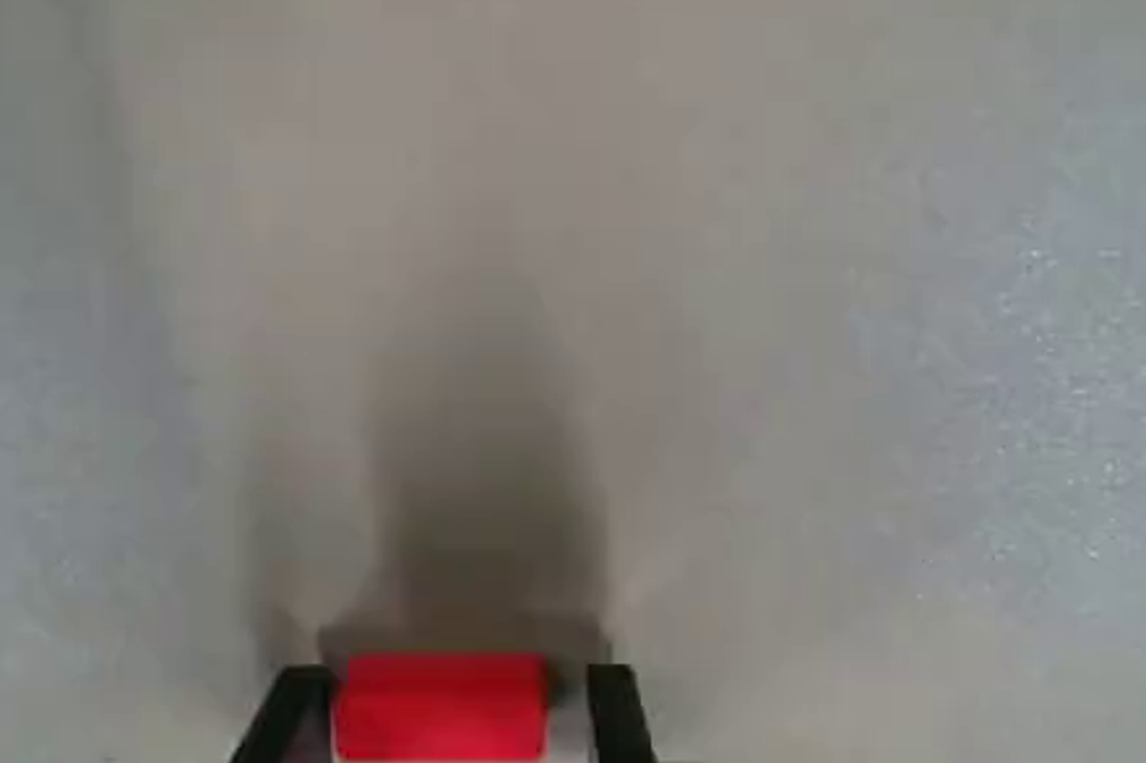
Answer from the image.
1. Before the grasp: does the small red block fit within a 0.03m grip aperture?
yes
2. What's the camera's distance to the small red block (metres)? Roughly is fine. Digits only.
0.15
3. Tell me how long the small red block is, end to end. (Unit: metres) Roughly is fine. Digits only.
0.03
